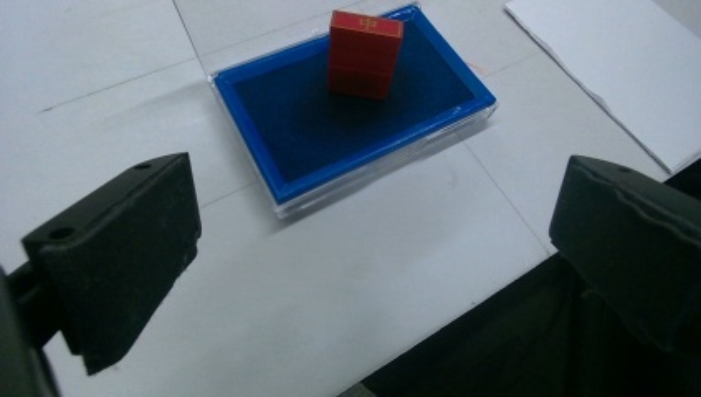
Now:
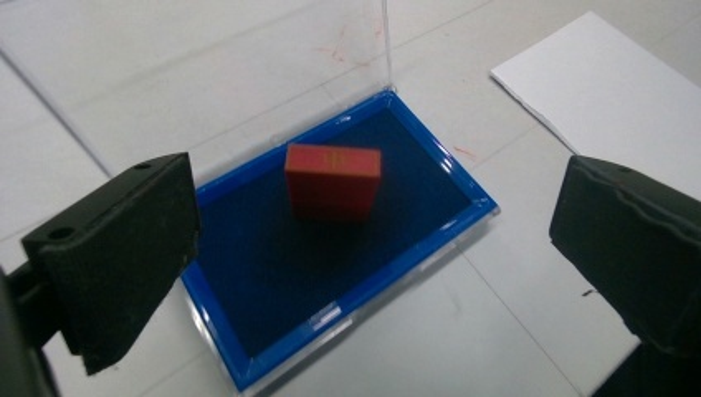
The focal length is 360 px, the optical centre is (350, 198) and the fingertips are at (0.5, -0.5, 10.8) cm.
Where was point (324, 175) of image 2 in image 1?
[360, 33]
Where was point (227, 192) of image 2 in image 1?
[275, 69]
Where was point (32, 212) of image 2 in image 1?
[117, 75]
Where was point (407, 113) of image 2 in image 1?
[427, 24]
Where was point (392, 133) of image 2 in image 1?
[413, 39]
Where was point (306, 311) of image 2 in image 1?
[333, 157]
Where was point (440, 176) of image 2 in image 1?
[451, 75]
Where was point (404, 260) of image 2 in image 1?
[415, 130]
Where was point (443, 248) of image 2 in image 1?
[449, 127]
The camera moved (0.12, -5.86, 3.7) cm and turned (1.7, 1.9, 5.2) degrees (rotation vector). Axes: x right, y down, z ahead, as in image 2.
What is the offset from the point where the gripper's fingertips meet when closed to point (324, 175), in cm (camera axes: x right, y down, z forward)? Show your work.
Match in image 1: (360, 33)
Lens distortion: small
With the camera's turn undone = (360, 33) rotated by (-1.7, -1.9, -5.2) degrees = (334, 46)
Parallax in y = 46 - 175 = -129 px
Pixels from centre = 46 - 198 = -152 px
Depth = (focal length * move down - pixels from centre * move ahead) / parallax = (360 * (-5.86) - (-152) * 3.7) / (-129) = (-2109.6 - (-562.4)) / (-129) = -1547.2 / (-129) = 12.0 cm
Right of the camera = (x - centre x) * depth / focal length = (324 - 350) * 12.0 / 360 = -0.9 cm
Down from the camera = (y - centre y) * depth / focal length = (175 - 198) * 12.0 / 360 = -0.8 cm
Offset = (right, down, depth) - fingertips = (-0.9, -0.8, 12.0) - (0.5, -0.5, 10.8) = (-1.4, -0.3, 1.2) cm
Between the fingers? maybe
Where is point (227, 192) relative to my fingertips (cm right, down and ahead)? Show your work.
Match in image 1: (275, 69)
Lens distortion: small
With the camera's turn undone = (275, 69) rotated by (-1.7, -1.9, -5.2) degrees = (252, 88)
Parallax in y = 88 - 192 = -104 px
Pixels from centre = 88 - 198 = -110 px
Depth = (focal length * move down - pixels from centre * move ahead) / parallax = (360 * (-5.86) - (-110) * 3.7) / (-104) = (-2109.6 - (-407)) / (-104) = -1702.6 / (-104) = 16.4 cm
Right of the camera = (x - centre x) * depth / focal length = (227 - 350) * 16.4 / 360 = -5.6 cm
Down from the camera = (y - centre y) * depth / focal length = (192 - 198) * 16.4 / 360 = -0.3 cm
Offset = (right, down, depth) - fingertips = (-5.6, -0.3, 16.4) - (0.5, -0.5, 10.8) = (-6.1, 0.2, 5.6) cm
Between the fingers? no
